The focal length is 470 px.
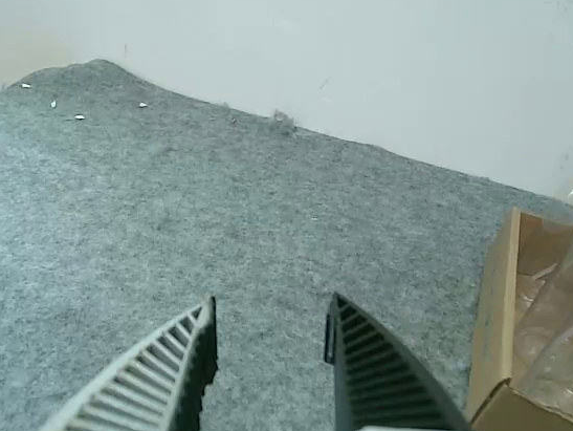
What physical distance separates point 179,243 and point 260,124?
20.9cm

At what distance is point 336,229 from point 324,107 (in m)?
0.181

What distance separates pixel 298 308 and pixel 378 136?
260mm

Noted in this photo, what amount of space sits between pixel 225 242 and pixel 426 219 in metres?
0.177

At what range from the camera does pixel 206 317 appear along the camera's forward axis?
121 millimetres

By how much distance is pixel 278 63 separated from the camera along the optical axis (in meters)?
0.514

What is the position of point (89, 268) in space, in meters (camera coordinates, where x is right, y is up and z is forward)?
(-0.141, -0.038, 0.332)

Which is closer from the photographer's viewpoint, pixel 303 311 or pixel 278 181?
pixel 303 311

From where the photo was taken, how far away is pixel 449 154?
0.492 m

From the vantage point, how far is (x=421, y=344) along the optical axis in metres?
0.310

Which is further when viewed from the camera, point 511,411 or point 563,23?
point 563,23

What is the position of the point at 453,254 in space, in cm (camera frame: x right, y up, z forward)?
(13.3, -3.1, 38.5)

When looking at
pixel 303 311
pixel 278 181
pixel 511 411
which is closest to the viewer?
pixel 511 411

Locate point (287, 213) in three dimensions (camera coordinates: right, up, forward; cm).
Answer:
(0.1, 0.2, 40.4)

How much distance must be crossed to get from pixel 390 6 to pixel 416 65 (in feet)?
0.191

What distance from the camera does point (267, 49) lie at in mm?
511

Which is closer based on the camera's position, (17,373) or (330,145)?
(17,373)

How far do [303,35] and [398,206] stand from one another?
201 mm

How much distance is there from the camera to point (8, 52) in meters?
0.666

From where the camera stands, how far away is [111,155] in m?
0.451

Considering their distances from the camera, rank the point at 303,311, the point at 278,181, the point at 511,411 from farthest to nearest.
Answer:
the point at 278,181, the point at 303,311, the point at 511,411

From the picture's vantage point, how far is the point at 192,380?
0.328 feet

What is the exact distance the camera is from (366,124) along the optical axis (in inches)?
20.12
